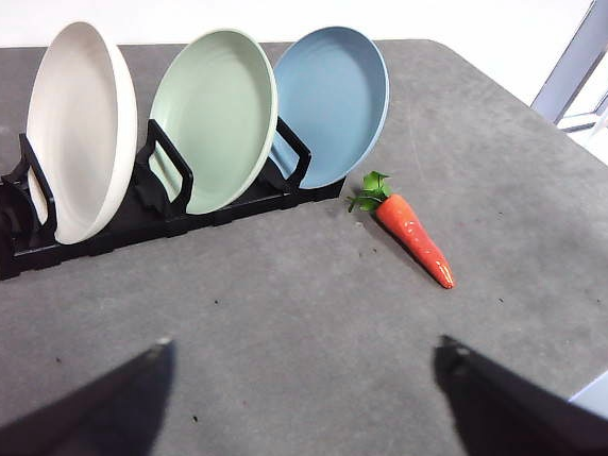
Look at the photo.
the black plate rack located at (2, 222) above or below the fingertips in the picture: above
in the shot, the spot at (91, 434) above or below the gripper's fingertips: below
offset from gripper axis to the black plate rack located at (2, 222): 26 cm left and 5 cm down
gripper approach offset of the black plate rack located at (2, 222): 29 cm
